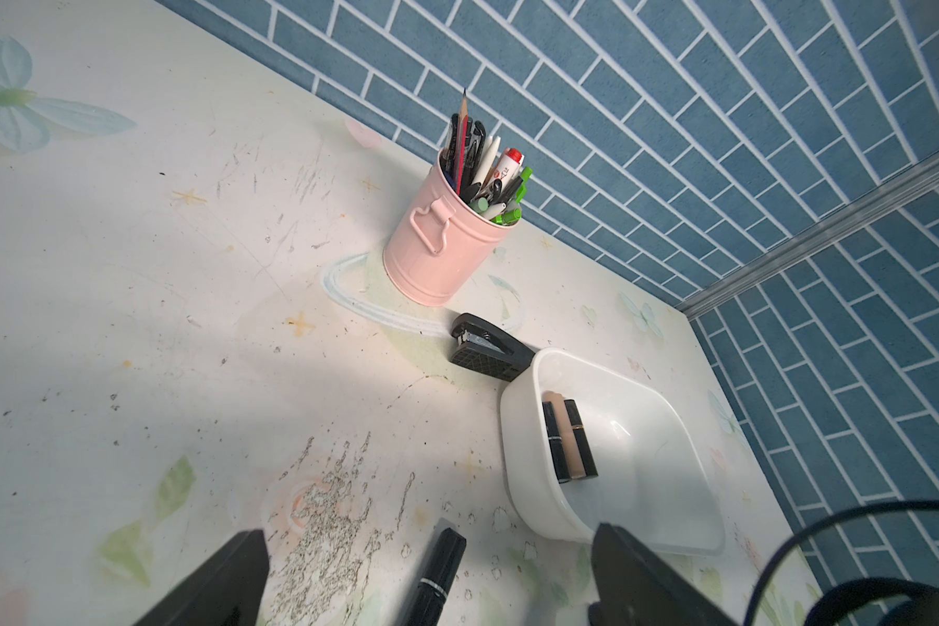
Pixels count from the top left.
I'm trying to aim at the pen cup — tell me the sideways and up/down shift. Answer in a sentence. Aligning the claw with the pen cup in the gripper's frame takes 12 mm right and 16 mm up.
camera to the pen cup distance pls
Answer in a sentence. The scene depth at the pen cup is 313 mm.
